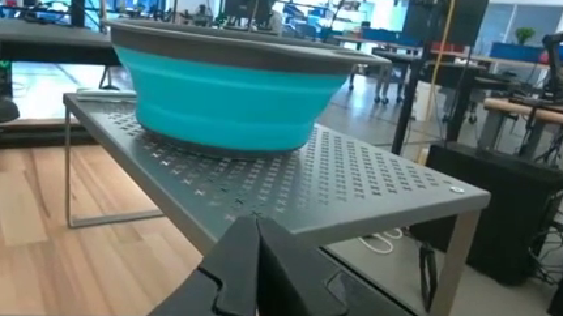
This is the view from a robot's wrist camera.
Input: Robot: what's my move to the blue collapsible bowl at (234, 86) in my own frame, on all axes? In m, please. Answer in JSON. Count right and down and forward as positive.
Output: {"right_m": -0.003, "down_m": -0.008, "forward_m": 0.156}
